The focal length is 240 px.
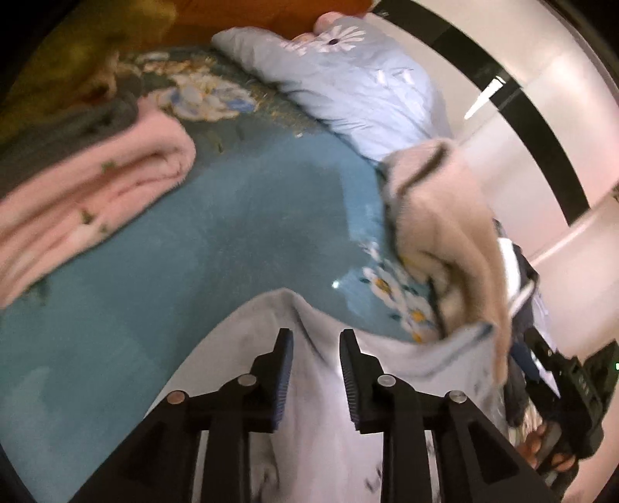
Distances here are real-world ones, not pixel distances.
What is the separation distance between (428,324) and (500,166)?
158.4 cm

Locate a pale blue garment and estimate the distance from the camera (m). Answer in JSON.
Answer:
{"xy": [321, 418], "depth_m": 0.145}

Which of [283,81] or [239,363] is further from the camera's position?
[283,81]

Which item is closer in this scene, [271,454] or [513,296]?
[271,454]

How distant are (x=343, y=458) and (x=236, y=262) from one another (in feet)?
0.56

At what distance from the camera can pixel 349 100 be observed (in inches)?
16.20

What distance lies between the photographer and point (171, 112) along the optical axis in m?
0.23

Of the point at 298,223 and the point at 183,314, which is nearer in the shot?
the point at 183,314

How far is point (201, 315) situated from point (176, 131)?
5.59 inches

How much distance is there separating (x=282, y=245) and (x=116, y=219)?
0.15 metres

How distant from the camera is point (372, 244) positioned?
292 mm

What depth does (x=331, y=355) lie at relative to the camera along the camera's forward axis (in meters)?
0.17

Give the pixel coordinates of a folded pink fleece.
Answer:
(89, 194)

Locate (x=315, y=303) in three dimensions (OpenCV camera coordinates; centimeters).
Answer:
(0.2, 2.8, 20.1)

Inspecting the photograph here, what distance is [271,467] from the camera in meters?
0.11

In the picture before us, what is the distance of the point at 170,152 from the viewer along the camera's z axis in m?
0.15

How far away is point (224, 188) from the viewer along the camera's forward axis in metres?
0.21

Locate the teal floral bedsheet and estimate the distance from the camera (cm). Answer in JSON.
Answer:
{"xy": [173, 251], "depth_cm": 15.4}

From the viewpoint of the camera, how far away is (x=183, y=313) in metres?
0.14

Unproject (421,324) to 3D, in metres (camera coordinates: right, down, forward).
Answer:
(0.134, 0.067, 0.264)
